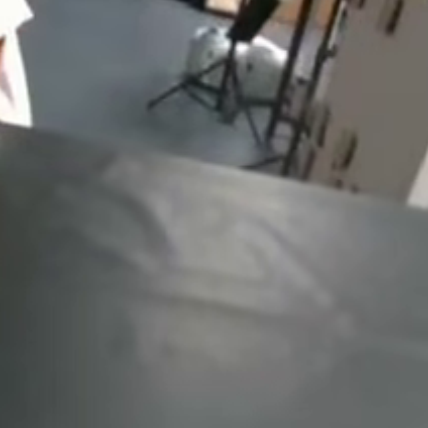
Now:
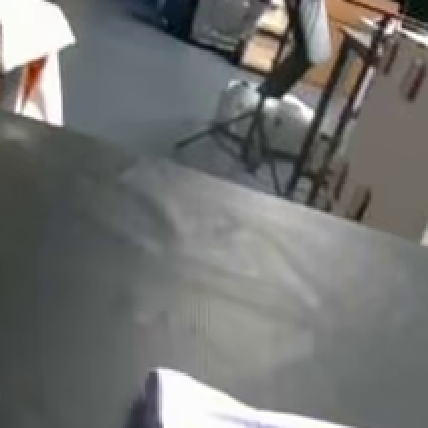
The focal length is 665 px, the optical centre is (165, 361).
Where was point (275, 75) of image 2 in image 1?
[243, 18]
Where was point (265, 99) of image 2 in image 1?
[235, 45]
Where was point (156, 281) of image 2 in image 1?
[155, 303]
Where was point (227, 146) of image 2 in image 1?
[200, 98]
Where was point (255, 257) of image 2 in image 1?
[257, 255]
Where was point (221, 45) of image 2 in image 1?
out of view
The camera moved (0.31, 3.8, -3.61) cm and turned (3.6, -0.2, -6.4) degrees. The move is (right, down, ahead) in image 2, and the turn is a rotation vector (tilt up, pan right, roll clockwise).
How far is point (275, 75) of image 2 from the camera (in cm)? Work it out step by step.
In image 1: (243, 18)
Lens distortion: small
Corrected for the turn = (243, 18) rotated by (-3.6, 0.2, 6.4) degrees = (277, 80)
Shift in y = 80 - 75 = 5 px, too small to triangulate
Estimated depth ≈ 364.7 cm
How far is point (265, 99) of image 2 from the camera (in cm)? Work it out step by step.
In image 1: (235, 45)
Lens distortion: small
Corrected for the turn = (235, 45) rotated by (-3.6, 0.2, 6.4) degrees = (267, 104)
Shift in y = 104 - 99 = 5 px, too small to triangulate
Estimated depth ≈ 350.3 cm
